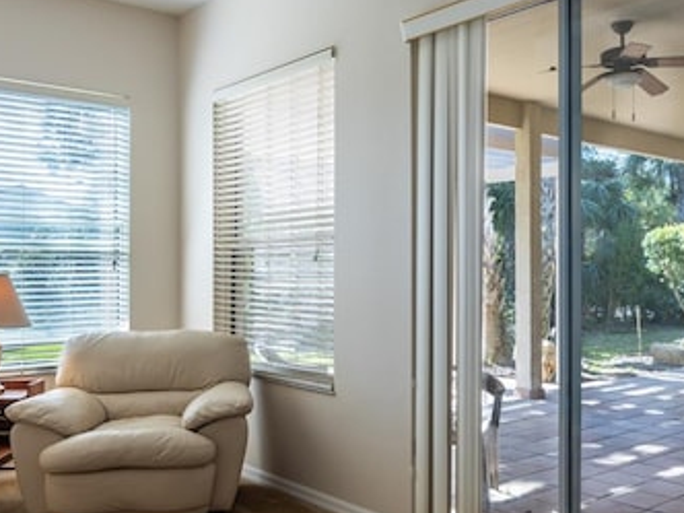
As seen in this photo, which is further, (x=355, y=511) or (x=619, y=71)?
(x=355, y=511)

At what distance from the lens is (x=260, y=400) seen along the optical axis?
4460 mm

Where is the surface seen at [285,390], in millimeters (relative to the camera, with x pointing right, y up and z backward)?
(-307, -742, -4255)

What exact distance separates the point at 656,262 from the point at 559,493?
0.94 m

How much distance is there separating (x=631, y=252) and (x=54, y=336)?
3.56m

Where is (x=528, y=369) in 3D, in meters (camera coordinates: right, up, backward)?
(0.75, -0.45, -3.02)

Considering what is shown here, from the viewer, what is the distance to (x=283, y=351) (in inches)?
171

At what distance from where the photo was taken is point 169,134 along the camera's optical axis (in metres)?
5.28

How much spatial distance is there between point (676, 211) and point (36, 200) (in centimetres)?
372

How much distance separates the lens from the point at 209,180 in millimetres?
4976

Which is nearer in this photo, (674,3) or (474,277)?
(674,3)

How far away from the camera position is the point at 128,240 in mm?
5106

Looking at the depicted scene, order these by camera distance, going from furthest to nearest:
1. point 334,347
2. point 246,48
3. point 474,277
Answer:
point 246,48, point 334,347, point 474,277

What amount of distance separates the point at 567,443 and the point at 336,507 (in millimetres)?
1438

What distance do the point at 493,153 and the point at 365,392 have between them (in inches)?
52.3

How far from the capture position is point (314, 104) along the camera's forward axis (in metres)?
4.14

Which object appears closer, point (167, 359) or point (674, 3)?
point (674, 3)

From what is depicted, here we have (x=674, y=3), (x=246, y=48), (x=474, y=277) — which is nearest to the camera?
(x=674, y=3)

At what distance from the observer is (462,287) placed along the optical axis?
3.19m

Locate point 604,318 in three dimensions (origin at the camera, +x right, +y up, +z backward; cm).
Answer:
(97, -23, -275)

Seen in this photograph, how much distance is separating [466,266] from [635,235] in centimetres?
73

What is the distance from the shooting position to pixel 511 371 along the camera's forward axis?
3.08 metres

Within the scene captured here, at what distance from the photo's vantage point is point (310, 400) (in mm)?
4067
